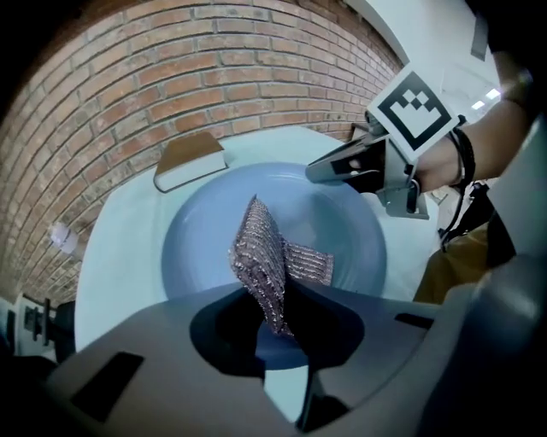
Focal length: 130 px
Find the depth of the blue plate at (343, 230).
A) 29.2 centimeters B) 59.6 centimeters C) 7.0 centimeters D) 14.3 centimeters

D

Find the depth of the brown book at (190, 159).
A) 14.0 centimeters B) 22.7 centimeters

B

Find the depth of the spot at (322, 141).
A) 8.6 centimeters B) 17.9 centimeters C) 4.1 centimeters D) 37.5 centimeters

D

Find the depth of the spot at (197, 114).
A) 21.3 centimeters B) 31.2 centimeters C) 45.6 centimeters

B

Find the depth of the spot at (160, 176).
A) 20.4 centimeters B) 39.7 centimeters C) 10.5 centimeters D) 5.4 centimeters

A

Find the depth of the spot at (167, 200).
A) 21.6 centimeters B) 31.1 centimeters

A

Estimate the camera's range to the spot at (383, 264).
A) 9.8 centimeters B) 5.5 centimeters C) 3.1 centimeters D) 17.4 centimeters

A

What's the camera depth reading for the spot at (312, 190)?
A) 10.4 centimeters B) 19.0 centimeters

B

